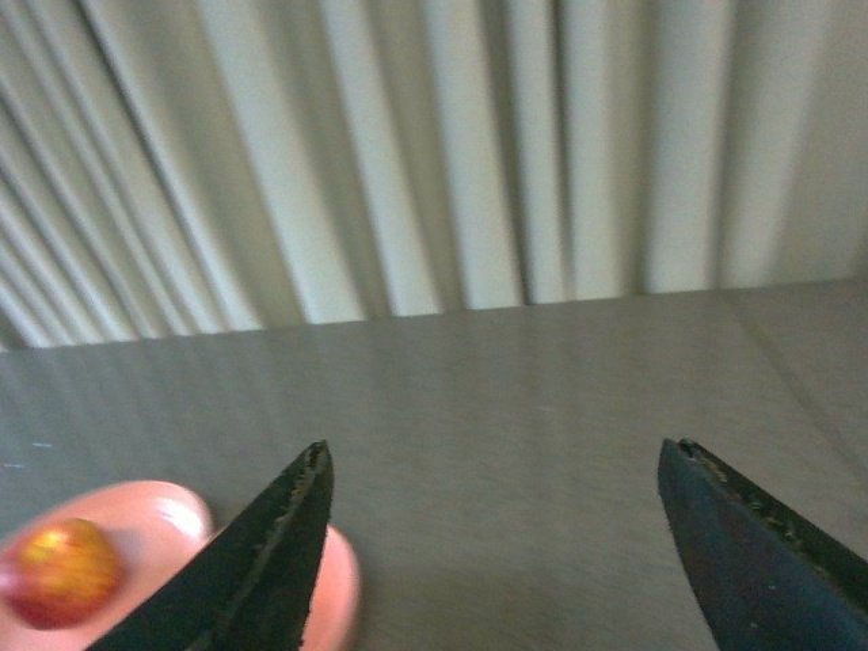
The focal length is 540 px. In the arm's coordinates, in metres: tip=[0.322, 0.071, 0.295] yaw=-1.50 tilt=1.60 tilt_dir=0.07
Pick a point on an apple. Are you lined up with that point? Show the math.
Apple: at (61, 571)
Where the gripper would land if lowered straight down: below the picture
Offset right in the picture ≈ -0.324 m
Offset up in the picture ≈ 0.178 m
Picture right, in the arm's axes = (cos(yaw), sin(yaw)) = (cos(-1.50), sin(-1.50)) = (0.071, -0.997)
Picture up, in the arm's axes = (-sin(yaw), cos(yaw)) = (0.997, 0.071)
Move = offset right · picture right + offset up · picture up = -0.324 · (0.071, -0.997) + 0.178 · (0.997, 0.071) = (0.154, 0.336) m
Goal = tip + move = (0.322, 0.071) + (0.154, 0.336) = (0.476, 0.407) m
Distance to move = √(0.154² + 0.336²) = 0.370 m
Lined up (within 0.02 m)? 0.370 ≥ 0.02, so no
